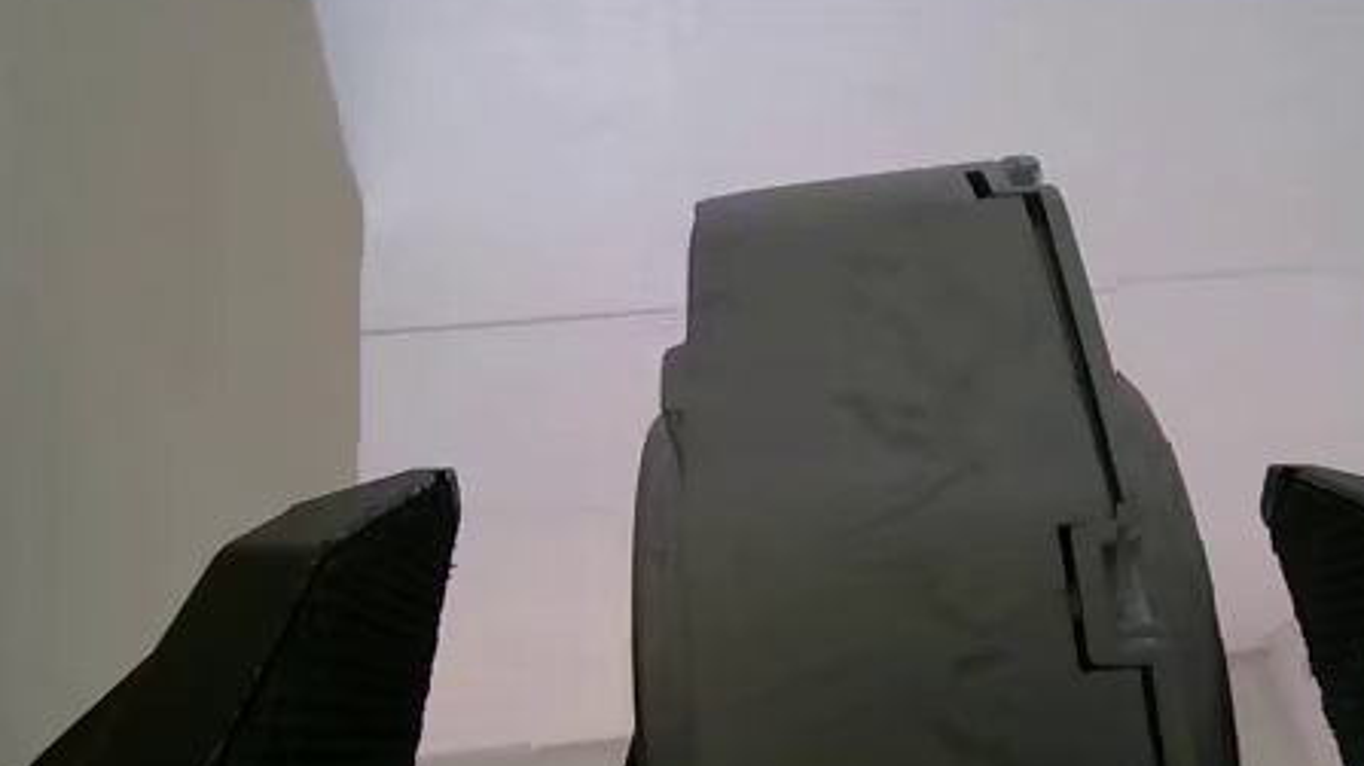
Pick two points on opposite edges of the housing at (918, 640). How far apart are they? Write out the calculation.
True span ≈ 4.3 cm
Endpoints: (636, 640), (1219, 640)
Span in pixels = 1219 - 636 = 583 px
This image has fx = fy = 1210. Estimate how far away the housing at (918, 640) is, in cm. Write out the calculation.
Distance from the camera = focal length · true span / span in pixels = 1210 · 4.3 / 583 = 8.9 cm
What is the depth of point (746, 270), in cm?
10.9
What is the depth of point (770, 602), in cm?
8.8
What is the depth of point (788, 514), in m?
0.092
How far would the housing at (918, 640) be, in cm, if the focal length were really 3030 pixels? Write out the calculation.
Distance from the camera = focal length · true span / span in pixels = 3030 · 4.3 / 583 = 22.3 cm
